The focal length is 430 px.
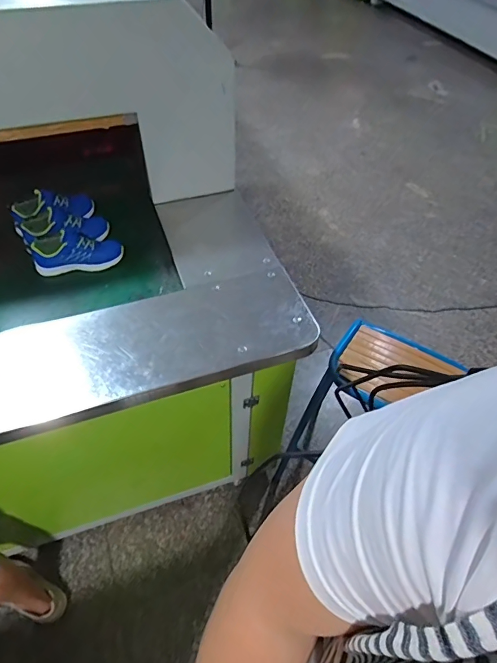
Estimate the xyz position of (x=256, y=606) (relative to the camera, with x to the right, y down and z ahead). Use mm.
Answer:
(6, 212, 332)

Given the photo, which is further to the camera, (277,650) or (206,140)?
(206,140)

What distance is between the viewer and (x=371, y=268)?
216.4cm

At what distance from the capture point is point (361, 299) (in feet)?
6.591

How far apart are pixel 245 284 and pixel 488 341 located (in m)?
1.447

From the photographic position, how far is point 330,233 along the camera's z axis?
238.1 cm

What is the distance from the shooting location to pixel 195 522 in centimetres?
135.5

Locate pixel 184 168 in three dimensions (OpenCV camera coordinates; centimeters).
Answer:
(-17.3, -44.0, 115.9)

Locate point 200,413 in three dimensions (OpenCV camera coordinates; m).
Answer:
(-0.142, 0.239, 1.259)

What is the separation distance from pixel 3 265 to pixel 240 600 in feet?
3.752

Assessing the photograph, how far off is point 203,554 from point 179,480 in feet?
0.761

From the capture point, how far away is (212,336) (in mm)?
912

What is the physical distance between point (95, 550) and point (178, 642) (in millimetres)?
353

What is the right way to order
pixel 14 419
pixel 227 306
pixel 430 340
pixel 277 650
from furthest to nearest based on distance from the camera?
pixel 430 340, pixel 227 306, pixel 14 419, pixel 277 650

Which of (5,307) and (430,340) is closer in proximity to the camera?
(5,307)

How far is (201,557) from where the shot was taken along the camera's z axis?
1309mm

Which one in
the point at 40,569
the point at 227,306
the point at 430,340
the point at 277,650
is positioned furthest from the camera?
the point at 430,340

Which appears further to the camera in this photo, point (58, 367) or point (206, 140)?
point (206, 140)

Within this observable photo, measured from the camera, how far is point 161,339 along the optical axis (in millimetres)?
899

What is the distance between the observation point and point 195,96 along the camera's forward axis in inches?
40.49

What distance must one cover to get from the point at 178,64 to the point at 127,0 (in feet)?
0.484

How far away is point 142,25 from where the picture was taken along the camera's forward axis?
2.916ft

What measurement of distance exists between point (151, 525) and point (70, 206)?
0.990 metres
